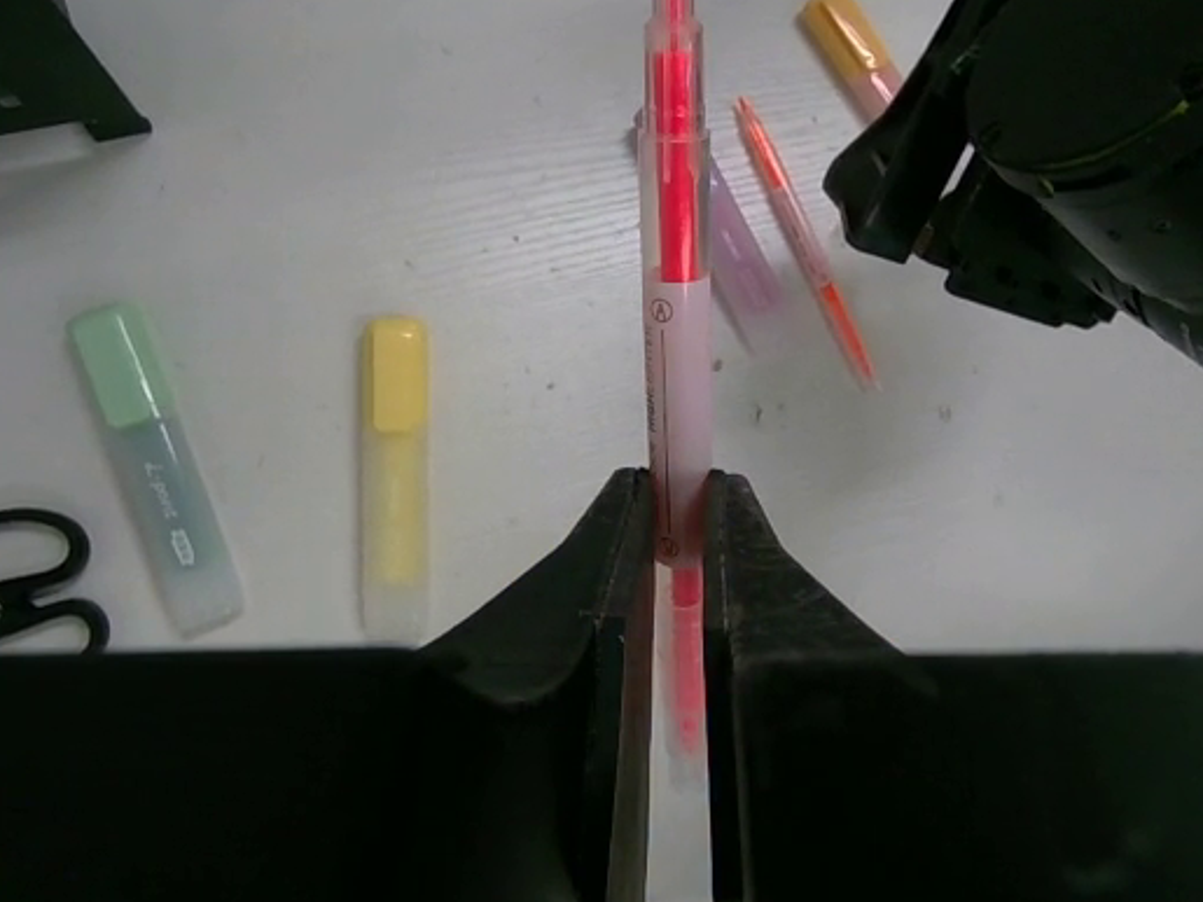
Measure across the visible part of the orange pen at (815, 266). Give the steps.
Actual size ≈ 14.1 cm
Opposite edges: (738, 103), (873, 388)
Apparent size = √((873 − 738)² + (388 − 103)²) = 315 px
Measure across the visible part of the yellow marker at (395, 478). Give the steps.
Actual size ≈ 2.3 cm
Opposite edges: (362, 478), (425, 479)
Apparent size = √((425 − 362)² + (479 − 478)²) = 63 px
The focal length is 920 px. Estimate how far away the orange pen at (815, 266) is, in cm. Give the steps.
Depth = focal length × actual size / apparent size = 920 × 14.1 / 315 = 41.2 cm
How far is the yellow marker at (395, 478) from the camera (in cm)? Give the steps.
Depth = focal length × actual size / apparent size = 920 × 2.3 / 63 = 33.6 cm
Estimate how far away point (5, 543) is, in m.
0.31
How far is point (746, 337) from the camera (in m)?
0.39
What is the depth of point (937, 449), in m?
0.41
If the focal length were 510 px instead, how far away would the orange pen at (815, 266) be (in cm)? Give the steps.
Depth = focal length × actual size / apparent size = 510 × 14.1 / 315 = 22.8 cm
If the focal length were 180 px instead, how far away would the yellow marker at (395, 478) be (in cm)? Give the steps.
Depth = focal length × actual size / apparent size = 180 × 2.3 / 63 = 6.6 cm
